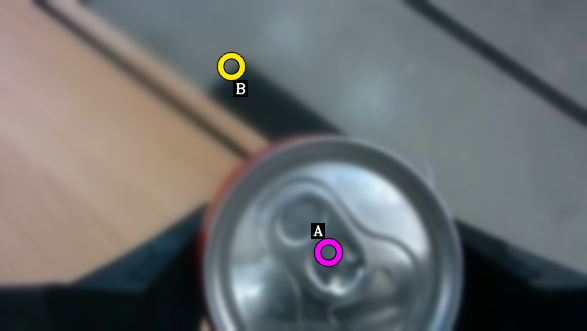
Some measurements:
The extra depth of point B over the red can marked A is 119.5 cm.
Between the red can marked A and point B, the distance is 128.9 cm.
